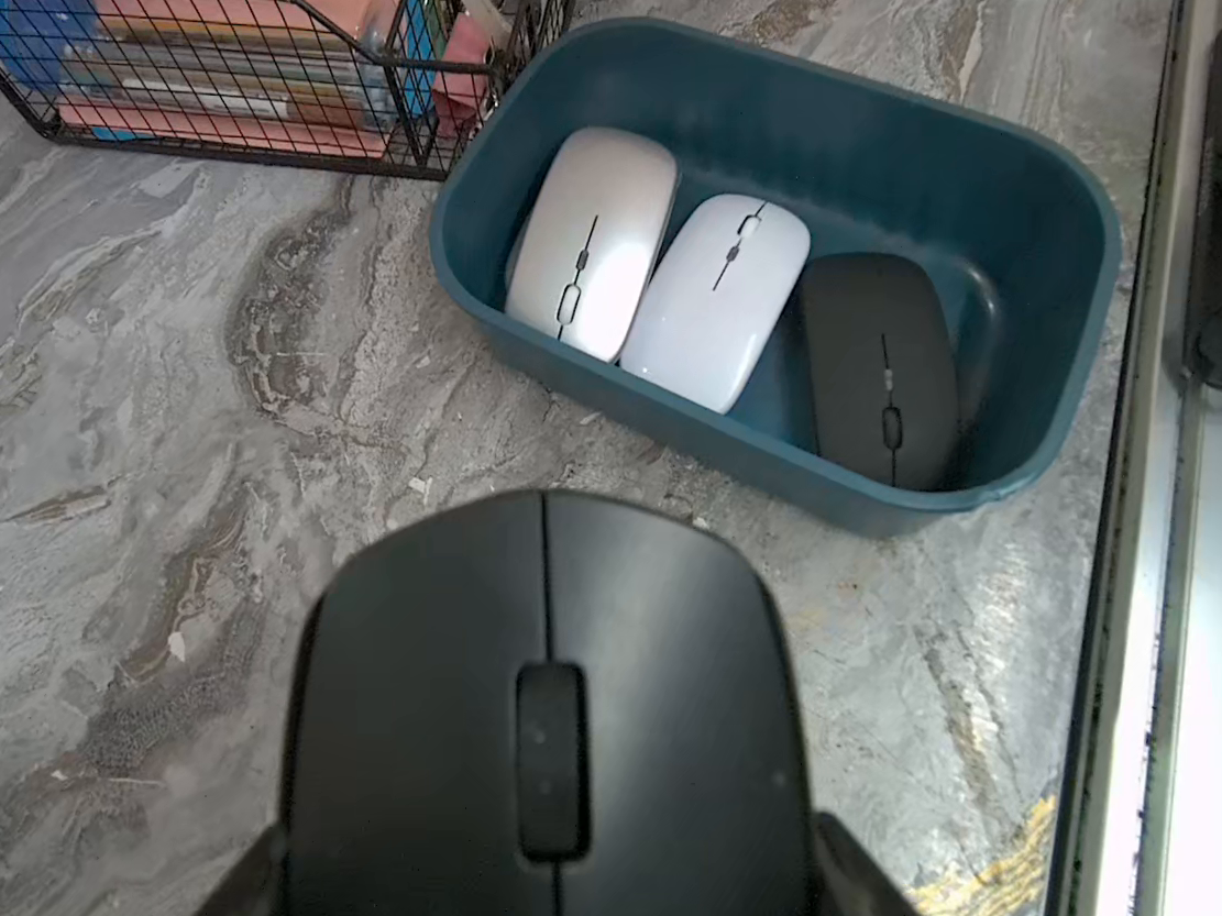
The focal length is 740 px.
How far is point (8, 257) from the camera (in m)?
0.41
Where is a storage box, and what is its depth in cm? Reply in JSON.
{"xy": [915, 177], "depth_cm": 32.6}
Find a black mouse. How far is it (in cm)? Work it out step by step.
Location: (871, 306)
Opposite edges: (811, 380), (954, 363)
Size in pixels = √((954 - 811)² + (380 - 363)²) = 144 px
True size ≈ 5.6 cm
Distance = focal length · true size / size in pixels = 740 · 5.6 / 144 = 28.8 cm
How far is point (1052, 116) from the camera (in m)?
0.37
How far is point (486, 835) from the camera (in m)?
0.07
